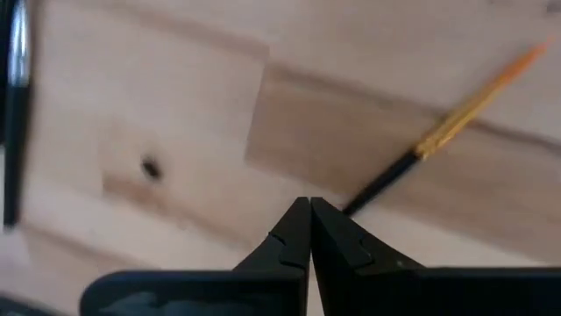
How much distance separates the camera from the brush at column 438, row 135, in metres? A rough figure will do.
0.09
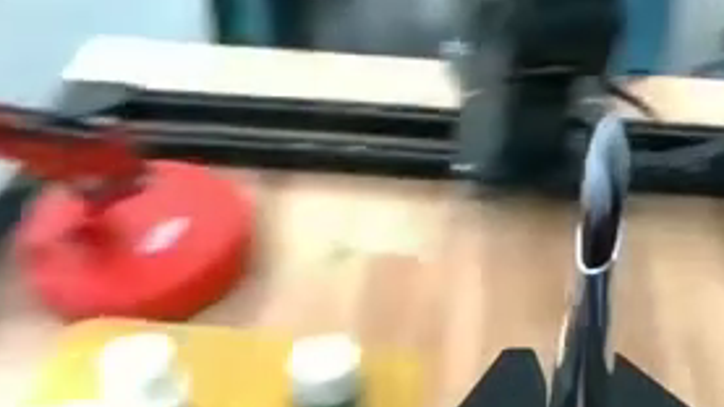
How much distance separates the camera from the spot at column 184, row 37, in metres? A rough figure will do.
2.60
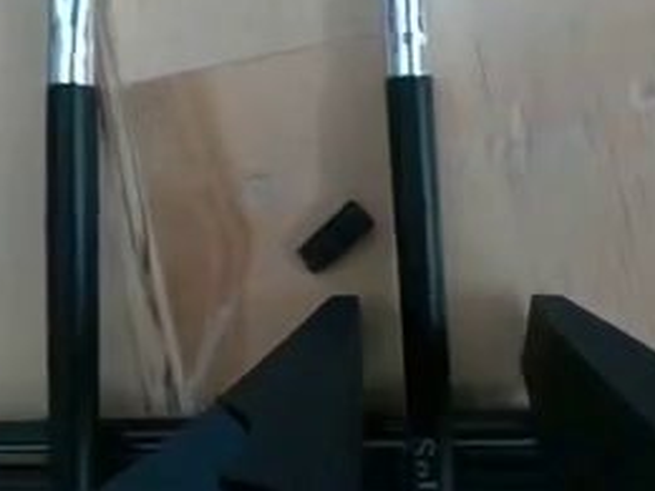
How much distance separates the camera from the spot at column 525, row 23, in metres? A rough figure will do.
0.10
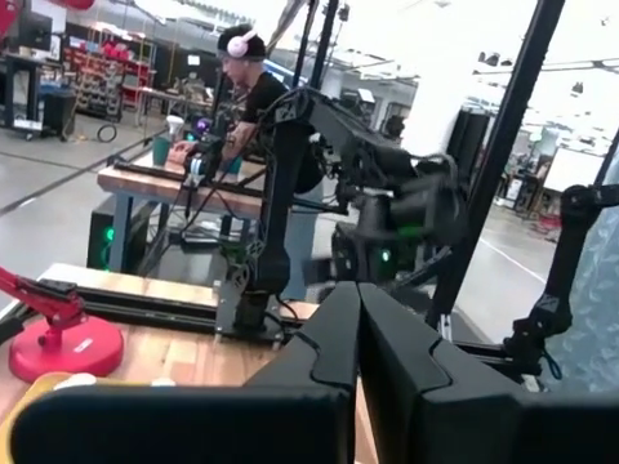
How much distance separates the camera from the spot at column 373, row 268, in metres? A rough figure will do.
0.48
